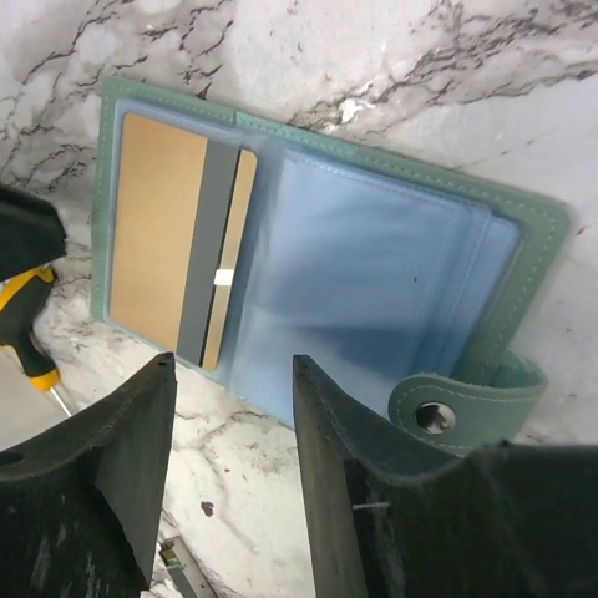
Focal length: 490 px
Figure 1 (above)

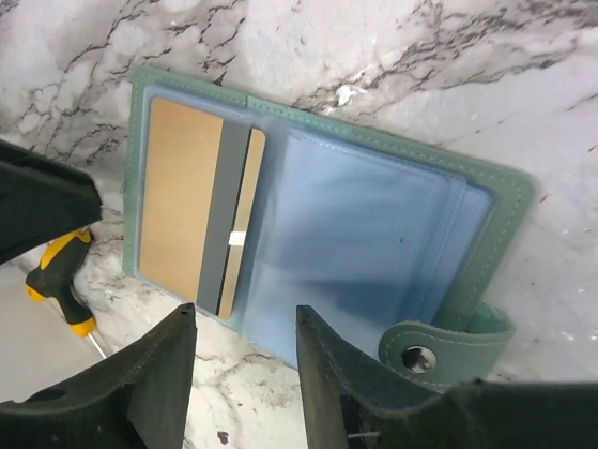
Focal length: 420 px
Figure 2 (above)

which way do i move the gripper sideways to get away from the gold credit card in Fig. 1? right
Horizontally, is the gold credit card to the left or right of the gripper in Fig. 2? left
